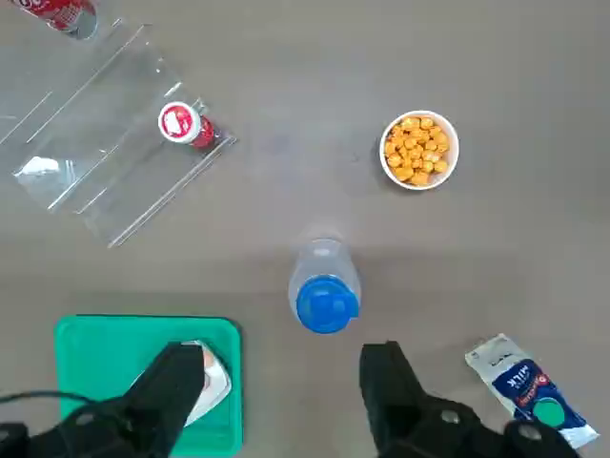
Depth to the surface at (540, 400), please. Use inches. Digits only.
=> 18.7
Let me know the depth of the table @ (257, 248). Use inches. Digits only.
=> 25.3
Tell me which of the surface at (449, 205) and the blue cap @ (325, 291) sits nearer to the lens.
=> blue cap @ (325, 291)
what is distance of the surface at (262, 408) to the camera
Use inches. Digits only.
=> 27.0
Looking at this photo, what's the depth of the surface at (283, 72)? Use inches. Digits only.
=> 23.7
